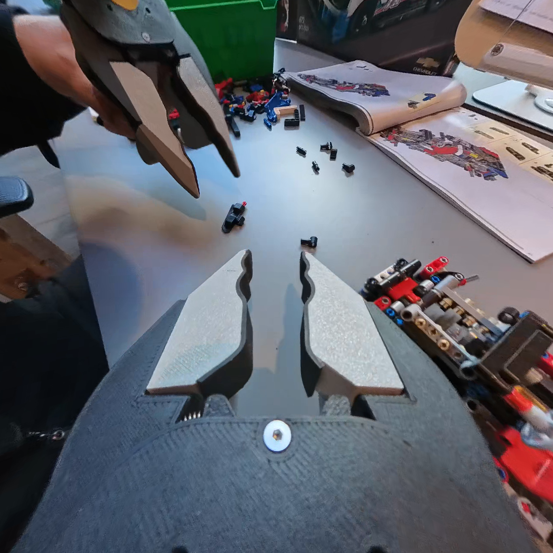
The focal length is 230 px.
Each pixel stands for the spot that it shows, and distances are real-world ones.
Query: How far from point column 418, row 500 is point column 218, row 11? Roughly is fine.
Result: That's roughly 23 inches.
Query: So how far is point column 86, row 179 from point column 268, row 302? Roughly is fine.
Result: 11 inches or so.
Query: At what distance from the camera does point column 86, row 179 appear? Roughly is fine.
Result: 11 inches, roughly.
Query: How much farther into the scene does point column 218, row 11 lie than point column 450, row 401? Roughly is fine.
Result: Close to 12 inches.
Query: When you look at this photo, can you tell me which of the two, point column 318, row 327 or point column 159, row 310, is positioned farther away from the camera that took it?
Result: I'd go with point column 159, row 310.
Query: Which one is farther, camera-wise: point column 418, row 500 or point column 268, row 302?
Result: It would be point column 268, row 302.
